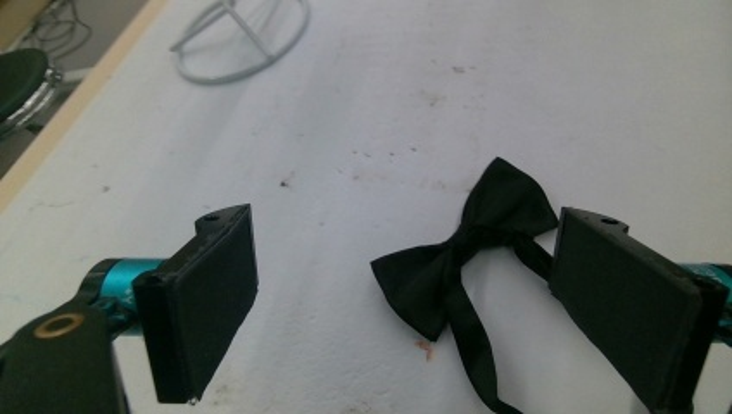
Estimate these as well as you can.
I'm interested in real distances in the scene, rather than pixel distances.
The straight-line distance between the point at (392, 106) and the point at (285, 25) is 15.5 cm.
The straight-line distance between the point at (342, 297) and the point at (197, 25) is 33.3 cm.
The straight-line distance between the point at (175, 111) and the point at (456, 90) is 23.4 cm.
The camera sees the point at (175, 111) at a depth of 31.9 cm.
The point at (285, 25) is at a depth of 34.2 cm.
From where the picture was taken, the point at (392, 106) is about 26.2 cm away.
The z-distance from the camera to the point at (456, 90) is 25.5 cm.
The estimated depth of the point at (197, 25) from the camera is 37.9 cm.
